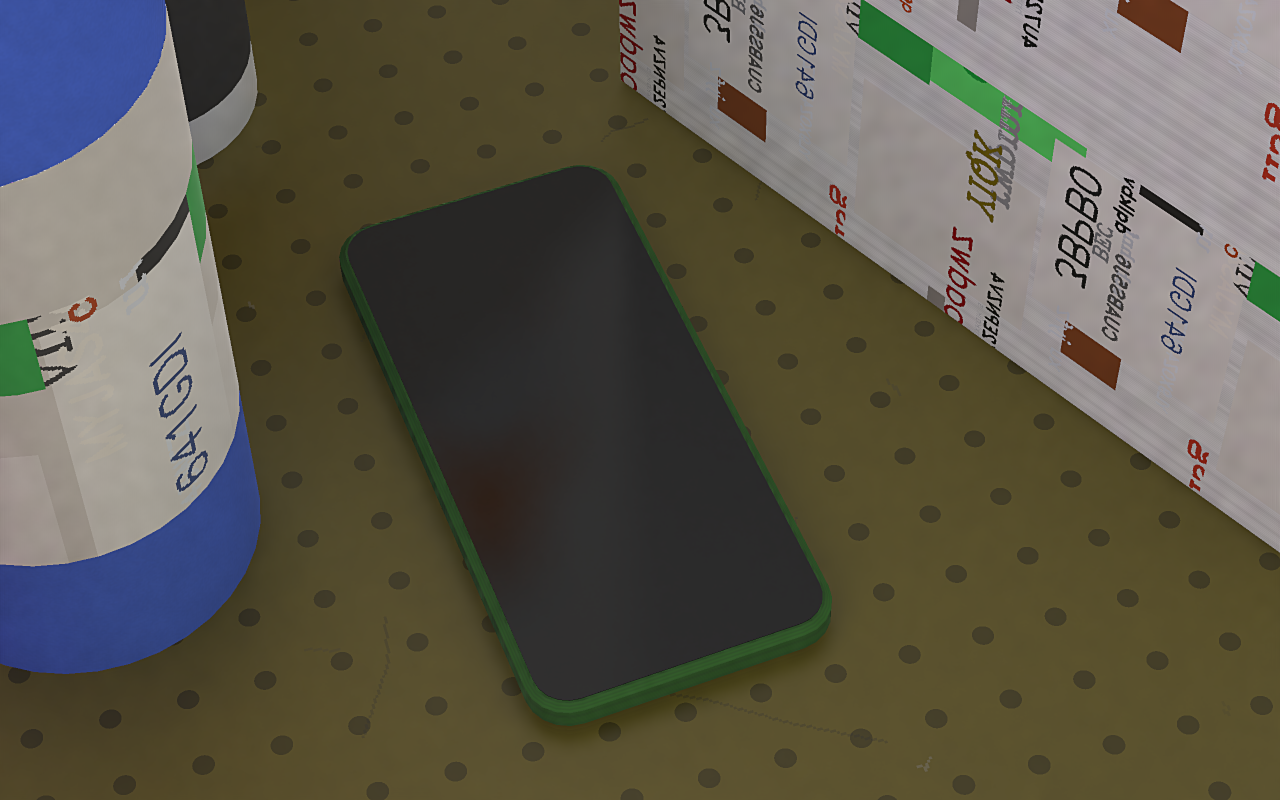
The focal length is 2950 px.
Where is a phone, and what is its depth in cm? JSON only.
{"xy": [582, 446], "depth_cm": 64.1}
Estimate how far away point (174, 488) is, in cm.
58.5
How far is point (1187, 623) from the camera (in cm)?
62.2
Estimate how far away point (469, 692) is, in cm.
61.3
